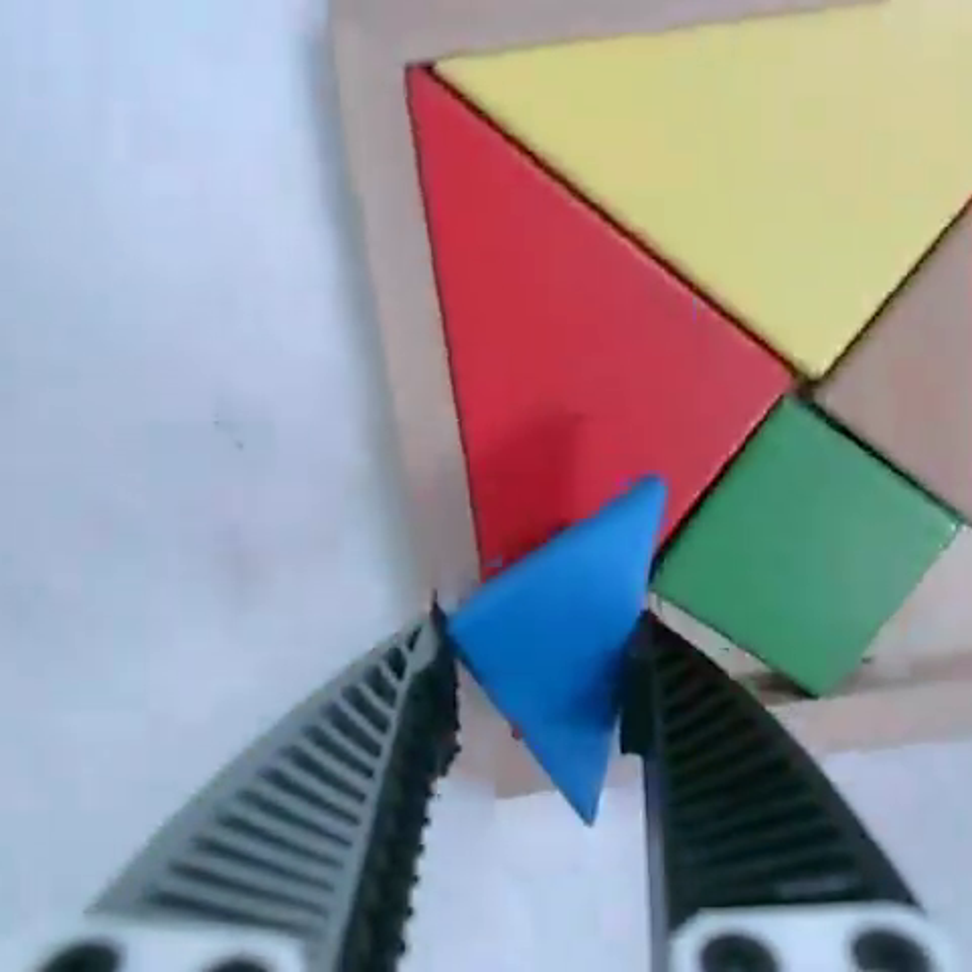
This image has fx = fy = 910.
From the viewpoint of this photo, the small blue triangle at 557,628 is 11.5 centimetres away.
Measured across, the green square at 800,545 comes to 3.5 centimetres.
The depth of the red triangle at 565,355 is 13.1 centimetres.
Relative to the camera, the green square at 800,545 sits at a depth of 13.8 centimetres.
